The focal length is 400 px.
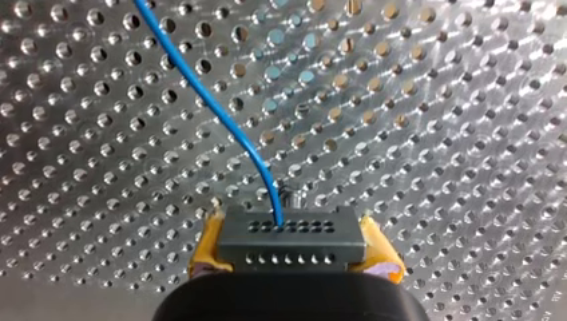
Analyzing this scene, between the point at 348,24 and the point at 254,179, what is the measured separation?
0.11 metres

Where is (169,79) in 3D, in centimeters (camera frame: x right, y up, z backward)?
(-6.9, 5.5, -23.9)

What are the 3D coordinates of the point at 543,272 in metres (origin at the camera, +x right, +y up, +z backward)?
(0.186, -0.072, -0.290)

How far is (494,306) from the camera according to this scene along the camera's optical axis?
1.003 ft

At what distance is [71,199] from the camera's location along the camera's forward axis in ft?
0.91

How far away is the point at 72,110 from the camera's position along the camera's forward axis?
0.25 meters

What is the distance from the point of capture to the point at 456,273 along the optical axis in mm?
293

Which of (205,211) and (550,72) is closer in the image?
(550,72)

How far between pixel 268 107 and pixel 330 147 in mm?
47

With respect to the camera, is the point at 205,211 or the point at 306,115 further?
the point at 205,211

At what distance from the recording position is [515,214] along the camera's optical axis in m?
0.27

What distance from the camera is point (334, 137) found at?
25.1cm

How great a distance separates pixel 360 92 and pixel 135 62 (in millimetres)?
133

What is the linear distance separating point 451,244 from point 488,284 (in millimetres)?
48

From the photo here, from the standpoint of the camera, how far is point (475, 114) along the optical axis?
0.24 m

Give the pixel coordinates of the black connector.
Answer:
(290, 241)

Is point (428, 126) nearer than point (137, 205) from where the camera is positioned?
Yes

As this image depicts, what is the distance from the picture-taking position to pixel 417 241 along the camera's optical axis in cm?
28.2
